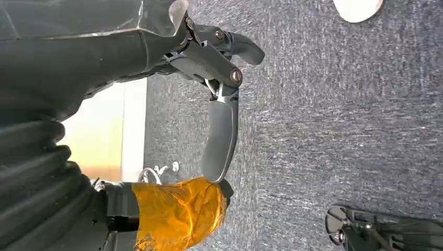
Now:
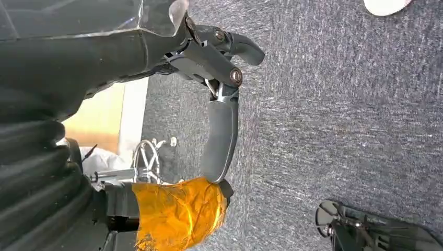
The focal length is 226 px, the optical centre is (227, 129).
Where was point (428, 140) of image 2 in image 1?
[422, 133]
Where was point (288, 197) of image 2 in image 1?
[295, 208]
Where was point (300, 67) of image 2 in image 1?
[289, 78]
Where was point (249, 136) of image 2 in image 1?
[249, 151]
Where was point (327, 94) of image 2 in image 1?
[319, 101]
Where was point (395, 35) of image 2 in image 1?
[372, 38]
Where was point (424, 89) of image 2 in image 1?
[409, 84]
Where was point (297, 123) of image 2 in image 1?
[294, 132]
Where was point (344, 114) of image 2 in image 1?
[337, 117]
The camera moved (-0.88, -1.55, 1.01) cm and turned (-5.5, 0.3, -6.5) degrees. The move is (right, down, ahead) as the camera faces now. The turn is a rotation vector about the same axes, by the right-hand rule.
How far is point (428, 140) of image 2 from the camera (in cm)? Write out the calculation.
Match in image 1: (422, 133)
Lens distortion: small
With the camera's turn undone = (422, 133) rotated by (5.5, -0.3, 6.5) degrees = (419, 133)
Shift in x = 419 - 428 = -9 px, too small to triangulate
Depth: about 45.7 cm
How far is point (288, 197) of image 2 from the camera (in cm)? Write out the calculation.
Match in image 1: (295, 208)
Lens distortion: small
With the camera's turn undone = (295, 208) rotated by (5.5, -0.3, 6.5) degrees = (284, 191)
Shift in y = 191 - 197 = -6 px, too small to triangulate
Depth: about 68.2 cm
